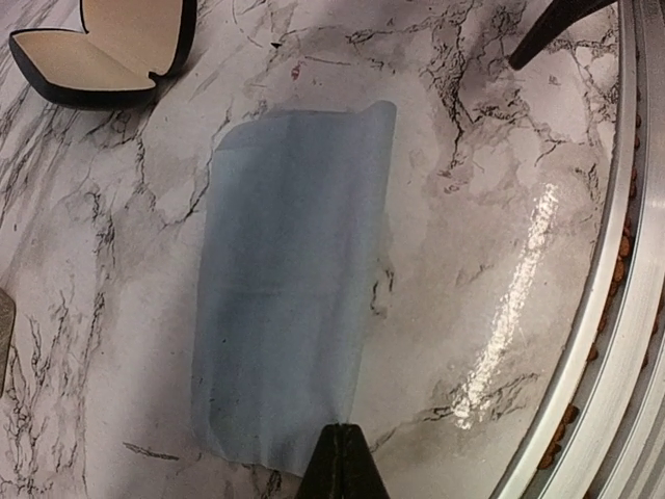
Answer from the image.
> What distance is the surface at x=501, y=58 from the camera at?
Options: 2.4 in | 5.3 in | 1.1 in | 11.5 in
5.3 in
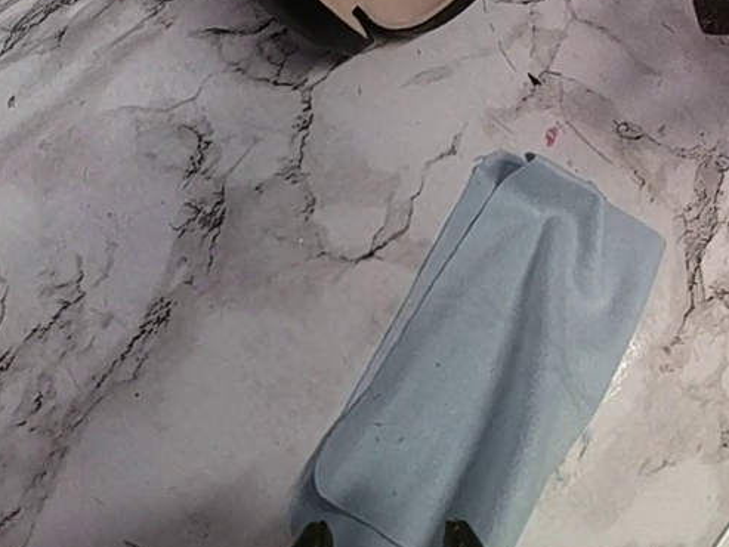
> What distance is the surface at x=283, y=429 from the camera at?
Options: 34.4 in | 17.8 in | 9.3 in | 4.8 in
4.8 in
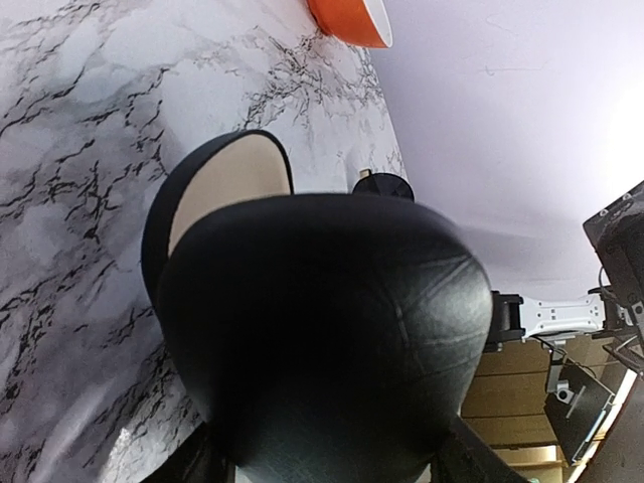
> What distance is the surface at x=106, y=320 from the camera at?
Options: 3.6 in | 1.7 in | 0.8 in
3.6 in
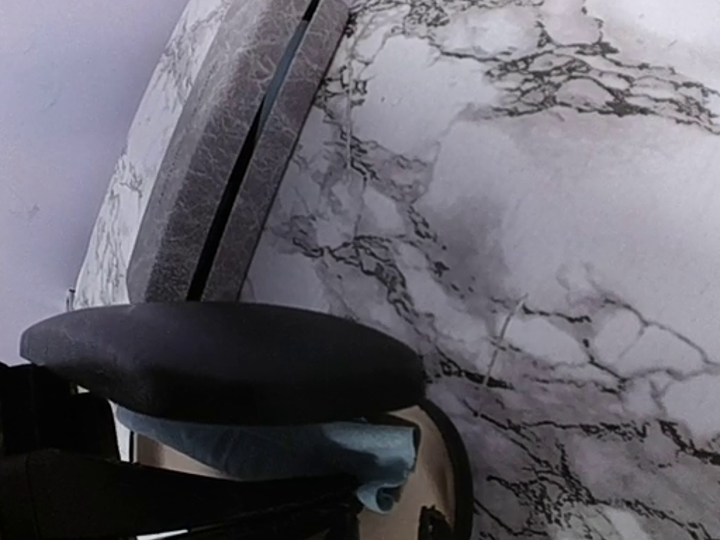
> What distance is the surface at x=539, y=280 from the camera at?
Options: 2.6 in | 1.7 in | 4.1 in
4.1 in
